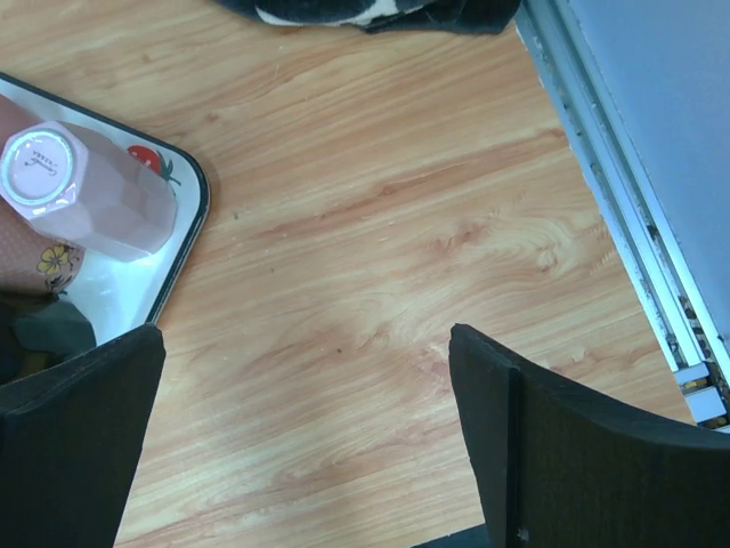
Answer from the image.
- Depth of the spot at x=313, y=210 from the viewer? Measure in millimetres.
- 392 millimetres
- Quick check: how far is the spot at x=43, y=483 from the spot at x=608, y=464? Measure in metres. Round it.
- 0.09 metres
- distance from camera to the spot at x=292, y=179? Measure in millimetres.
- 395 millimetres
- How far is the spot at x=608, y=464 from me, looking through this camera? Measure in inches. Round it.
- 3 inches
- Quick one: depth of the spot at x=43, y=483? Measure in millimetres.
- 82 millimetres
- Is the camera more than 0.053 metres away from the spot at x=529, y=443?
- Yes
